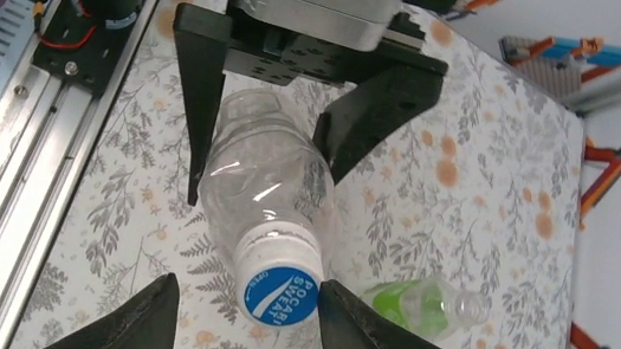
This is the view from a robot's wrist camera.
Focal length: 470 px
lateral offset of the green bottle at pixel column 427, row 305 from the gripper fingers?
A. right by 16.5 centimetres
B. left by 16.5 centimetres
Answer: A.
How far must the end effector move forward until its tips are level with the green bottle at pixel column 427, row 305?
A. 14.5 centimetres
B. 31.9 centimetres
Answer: A.
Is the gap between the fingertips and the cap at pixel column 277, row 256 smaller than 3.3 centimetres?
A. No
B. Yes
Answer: B.
